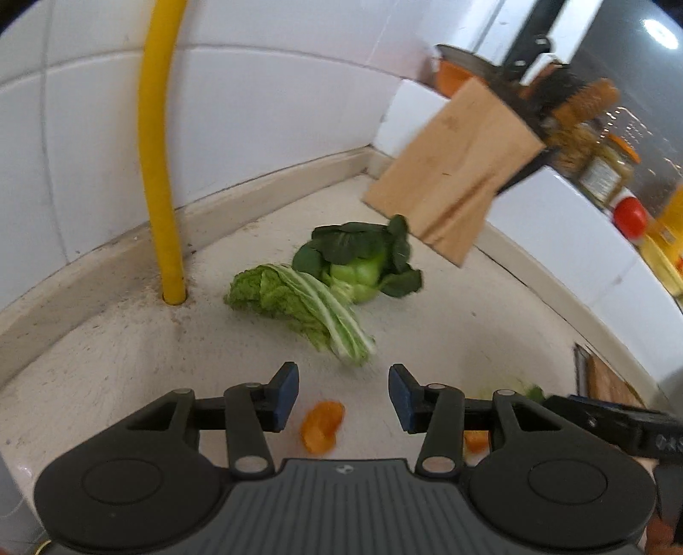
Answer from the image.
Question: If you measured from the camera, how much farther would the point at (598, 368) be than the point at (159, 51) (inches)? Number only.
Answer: 8.9

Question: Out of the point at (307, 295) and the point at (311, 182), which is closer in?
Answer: point at (307, 295)

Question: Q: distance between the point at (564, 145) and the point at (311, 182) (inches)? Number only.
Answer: 14.4

